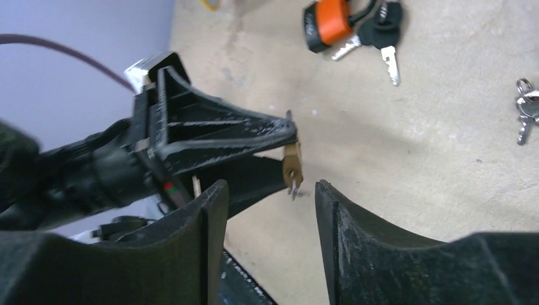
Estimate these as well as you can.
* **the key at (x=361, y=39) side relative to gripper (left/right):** Right.
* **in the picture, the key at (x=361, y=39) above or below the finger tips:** Above.
